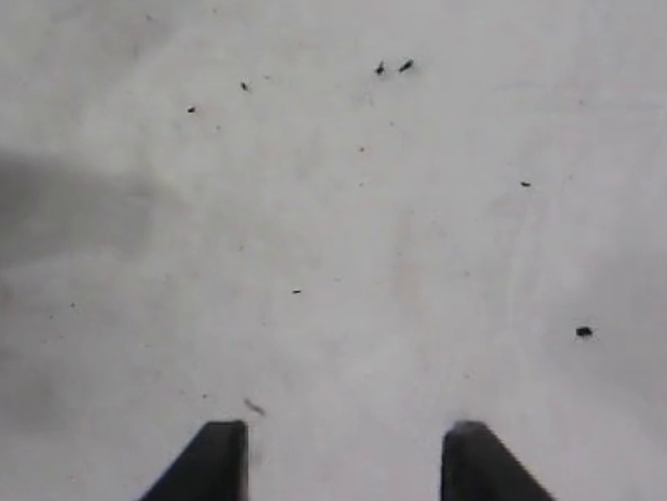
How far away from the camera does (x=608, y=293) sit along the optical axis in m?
0.25

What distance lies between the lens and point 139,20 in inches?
12.18

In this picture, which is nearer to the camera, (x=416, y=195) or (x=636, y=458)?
(x=636, y=458)

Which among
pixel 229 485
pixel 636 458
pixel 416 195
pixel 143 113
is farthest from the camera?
pixel 143 113

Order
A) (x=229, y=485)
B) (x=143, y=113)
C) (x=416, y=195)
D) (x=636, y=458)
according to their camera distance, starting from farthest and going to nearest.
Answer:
(x=143, y=113), (x=416, y=195), (x=636, y=458), (x=229, y=485)

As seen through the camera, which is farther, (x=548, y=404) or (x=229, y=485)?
(x=548, y=404)

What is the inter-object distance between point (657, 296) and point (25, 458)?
0.22 meters

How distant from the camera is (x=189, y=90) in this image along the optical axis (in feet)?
0.98

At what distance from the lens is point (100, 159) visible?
30.3 centimetres

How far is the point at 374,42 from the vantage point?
0.28 meters

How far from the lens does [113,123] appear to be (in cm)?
30.4

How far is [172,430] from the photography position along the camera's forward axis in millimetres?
275

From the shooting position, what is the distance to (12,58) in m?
0.32

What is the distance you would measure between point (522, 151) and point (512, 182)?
11mm

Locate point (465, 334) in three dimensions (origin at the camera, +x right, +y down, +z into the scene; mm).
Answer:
(42, 27, 256)

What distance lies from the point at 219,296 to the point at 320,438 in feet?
0.20

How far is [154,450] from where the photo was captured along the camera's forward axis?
276 mm

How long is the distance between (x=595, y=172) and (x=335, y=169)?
85 millimetres

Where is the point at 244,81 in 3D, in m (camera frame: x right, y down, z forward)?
(-0.032, -0.061, 0.293)

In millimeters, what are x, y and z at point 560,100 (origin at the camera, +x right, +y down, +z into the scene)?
(73, -49, 263)

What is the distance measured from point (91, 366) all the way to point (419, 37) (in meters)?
0.16

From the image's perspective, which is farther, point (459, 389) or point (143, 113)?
point (143, 113)
